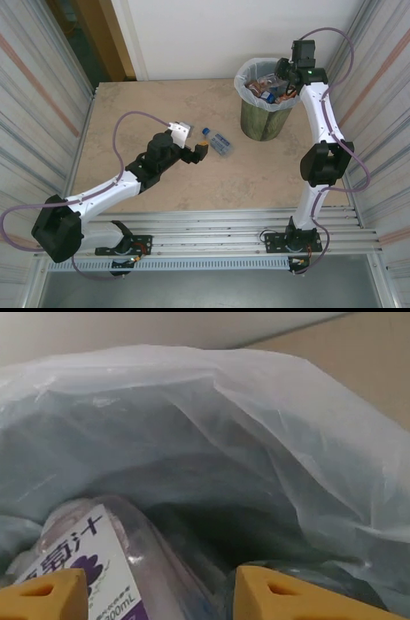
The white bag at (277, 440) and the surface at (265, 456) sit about 0.011 metres from each other.
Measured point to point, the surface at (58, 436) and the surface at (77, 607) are 0.097 metres apart.
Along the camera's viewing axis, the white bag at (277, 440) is 0.137 metres out.
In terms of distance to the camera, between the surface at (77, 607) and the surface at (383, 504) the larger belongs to the surface at (383, 504).
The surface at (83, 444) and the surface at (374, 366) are 0.351 metres apart.
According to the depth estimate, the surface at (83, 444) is 0.174 metres from the camera.
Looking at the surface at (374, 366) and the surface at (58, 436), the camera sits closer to the surface at (58, 436).
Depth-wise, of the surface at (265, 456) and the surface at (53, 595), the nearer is the surface at (53, 595).
